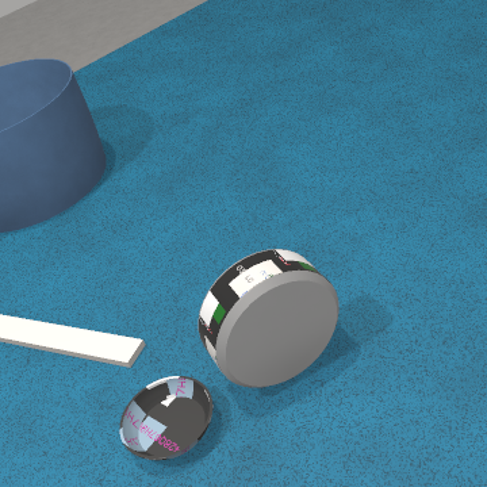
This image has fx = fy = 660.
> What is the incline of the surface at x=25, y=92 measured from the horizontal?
around 89 deg
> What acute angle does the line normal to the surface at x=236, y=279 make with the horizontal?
around 75 deg
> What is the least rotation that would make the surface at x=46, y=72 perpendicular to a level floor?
around 0 deg
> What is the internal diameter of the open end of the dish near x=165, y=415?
around 2 in
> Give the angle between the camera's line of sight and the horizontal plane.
around 38 deg
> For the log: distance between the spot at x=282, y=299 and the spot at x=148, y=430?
around 5 in
